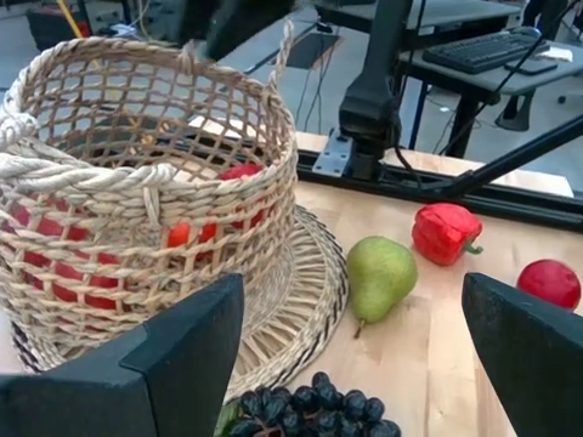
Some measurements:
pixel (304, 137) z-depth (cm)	77.5
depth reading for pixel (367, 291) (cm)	41.7
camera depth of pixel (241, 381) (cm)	36.9
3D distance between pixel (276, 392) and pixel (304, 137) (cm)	53.9
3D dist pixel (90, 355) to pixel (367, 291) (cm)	37.5
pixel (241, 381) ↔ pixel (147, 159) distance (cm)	34.2
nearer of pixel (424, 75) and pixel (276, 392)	pixel (276, 392)
